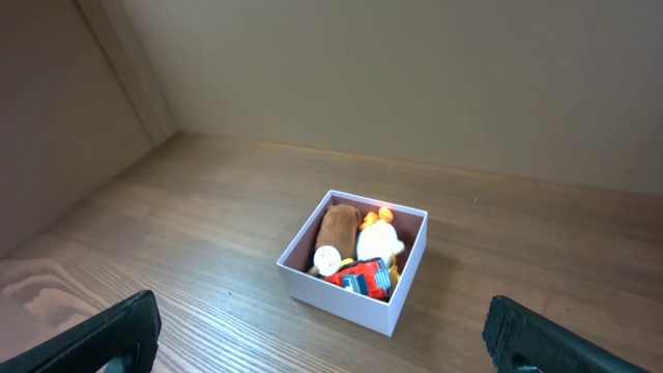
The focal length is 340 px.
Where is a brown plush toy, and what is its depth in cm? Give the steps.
Location: (342, 221)
Opposite edges: (328, 275), (346, 205)
Apparent size = √((346 − 328)² + (275 − 205)²) = 72 px
True size ≈ 12.4 cm
Distance = focal length × true size ÷ apparent size = 340 × 12.4 ÷ 72 = 58.6 cm
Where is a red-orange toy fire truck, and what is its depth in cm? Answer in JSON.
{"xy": [363, 278], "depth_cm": 49.4}
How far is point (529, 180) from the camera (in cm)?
71.8
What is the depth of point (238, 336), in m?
0.545
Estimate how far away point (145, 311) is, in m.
0.086
